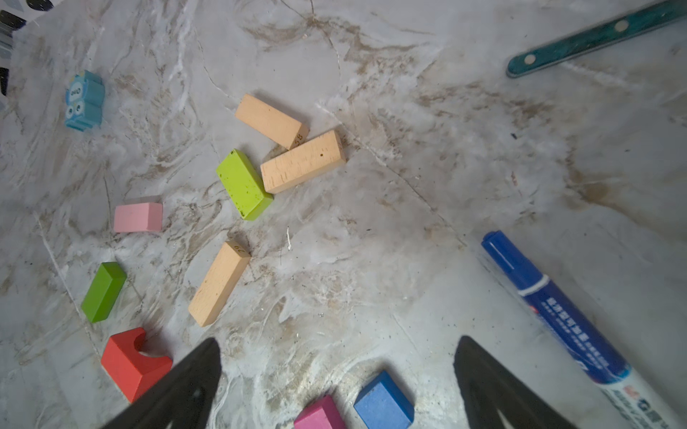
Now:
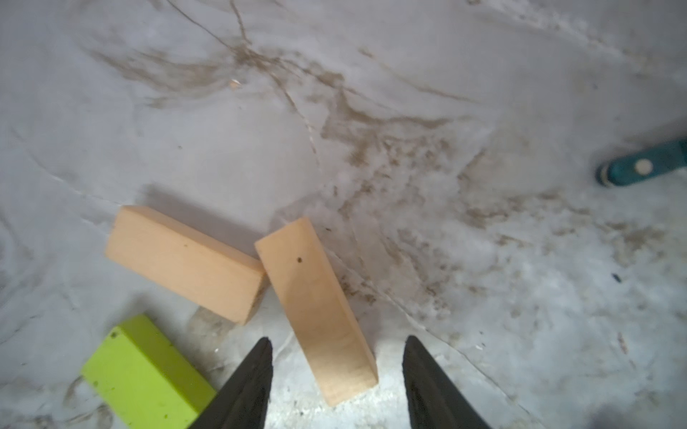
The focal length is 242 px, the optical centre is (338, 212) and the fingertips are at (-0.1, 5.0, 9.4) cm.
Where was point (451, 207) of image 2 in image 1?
[410, 95]
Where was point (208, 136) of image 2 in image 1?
[288, 64]
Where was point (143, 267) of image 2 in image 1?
[249, 120]
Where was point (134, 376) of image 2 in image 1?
[237, 172]
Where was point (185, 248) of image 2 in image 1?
[269, 111]
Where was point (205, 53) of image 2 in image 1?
[293, 22]
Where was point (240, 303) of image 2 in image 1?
[289, 137]
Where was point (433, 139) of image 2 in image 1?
[405, 57]
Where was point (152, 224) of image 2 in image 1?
[256, 100]
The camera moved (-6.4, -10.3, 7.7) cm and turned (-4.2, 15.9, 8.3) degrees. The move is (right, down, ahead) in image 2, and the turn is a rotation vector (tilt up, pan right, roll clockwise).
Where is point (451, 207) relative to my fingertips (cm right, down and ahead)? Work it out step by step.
Match in image 1: (410, 95)
Lens distortion: small, but non-square pixels can throw off triangulation
Depth by eye ≈ 11.4 cm
Right of the camera = (x - centre x) × depth / focal length = (451 - 338) × 11.4 / 242 = 5.3 cm
Down from the camera = (y - centre y) × depth / focal length = (207 - 212) × 11.4 / 242 = -0.2 cm
From the fingertips = (right, down, depth) - fingertips = (5.3, -0.2, 11.4) - (-0.1, 5.0, 9.4) = (5.4, -5.2, 2.0) cm
If I closed now, would that point be between the fingertips? no
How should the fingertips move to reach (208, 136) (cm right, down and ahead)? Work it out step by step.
Match in image 1: (288, 64)
Lens distortion: small, but non-square pixels can throw off triangulation
Depth by eye ≈ 12.4 cm
Right of the camera ≈ -6.6 cm
Down from the camera ≈ -3.7 cm
From the fingertips = (right, down, depth) - fingertips = (-6.6, -3.7, 12.4) - (-0.1, 5.0, 9.4) = (-6.5, -8.7, 3.0) cm
If I closed now, would that point be between the fingertips? no
